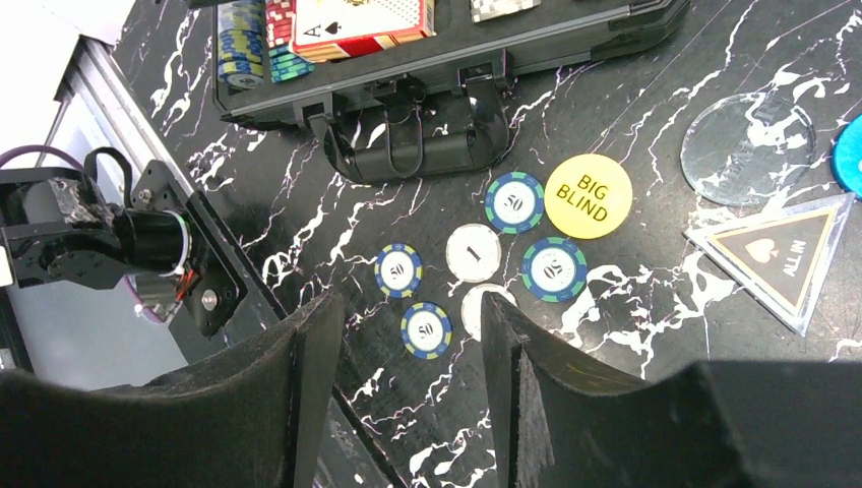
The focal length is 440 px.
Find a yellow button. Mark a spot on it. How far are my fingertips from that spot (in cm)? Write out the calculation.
Where the fingertips would meet: at (408, 300), depth ≈ 14.9 cm
Yellow button: at (588, 188), depth ≈ 26.1 cm
Forward = object depth − fingertip depth = 26.1 − 14.9 = 11.2 cm
Right of the fingertips ≈ 10.0 cm
Down from the fingertips ≈ -5.3 cm
Distance = √(forward² + right² + down²) = √(11.2² + 10.0² + (-5.3)²) = 15.9 cm
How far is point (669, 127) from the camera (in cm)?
24.7
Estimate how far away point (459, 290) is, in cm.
30.3
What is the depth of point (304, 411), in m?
0.102
